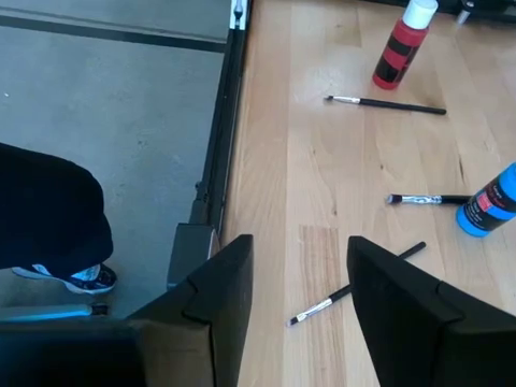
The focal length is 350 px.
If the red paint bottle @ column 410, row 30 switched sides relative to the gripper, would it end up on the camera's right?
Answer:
no
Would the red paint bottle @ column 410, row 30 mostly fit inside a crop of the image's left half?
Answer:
no
